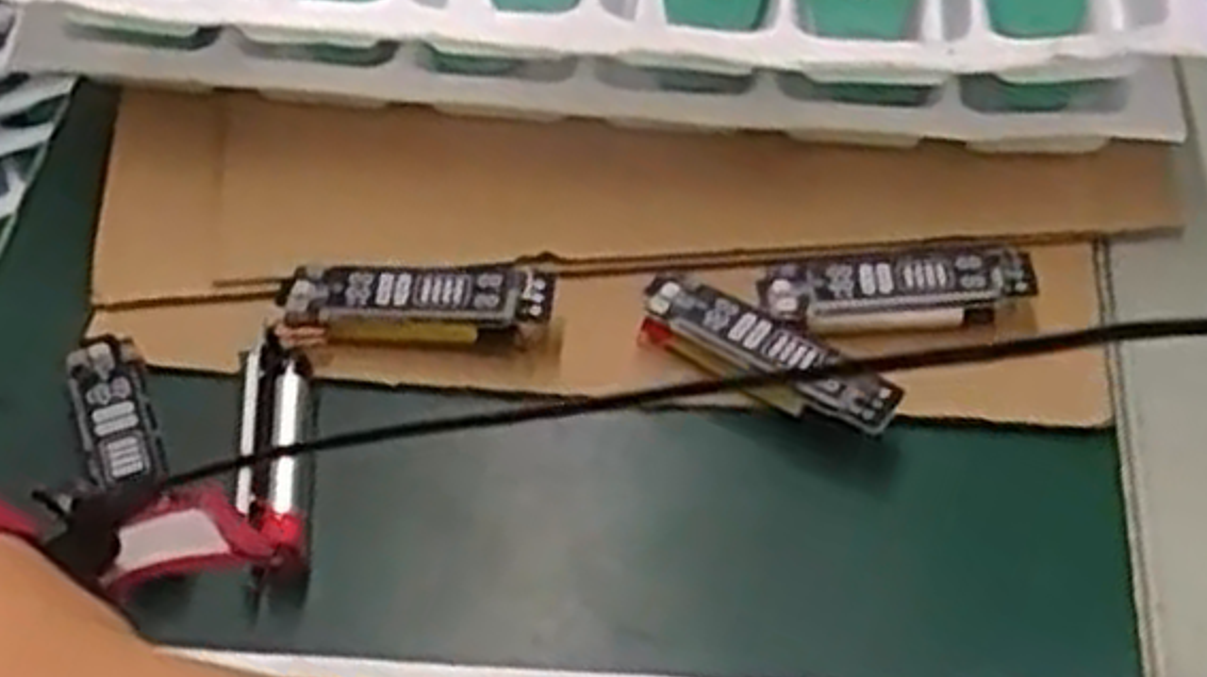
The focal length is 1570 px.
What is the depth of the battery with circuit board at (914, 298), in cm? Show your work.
Opposite edges: (758, 301), (1038, 284)
True size ~ 7.2 cm
Apparent size = sqrt((1038 - 758)**2 + (301 - 284)**2) = 281 px
Distance from the camera = focal length * true size / apparent size = 1570 * 7.2 / 281 = 40.2 cm
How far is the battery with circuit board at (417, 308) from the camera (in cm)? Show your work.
Opposite edges: (277, 303), (555, 303)
True size ~ 7.0 cm
Apparent size = 555 - 277 = 278 px
Distance from the camera = focal length * true size / apparent size = 1570 * 7.0 / 278 = 39.5 cm
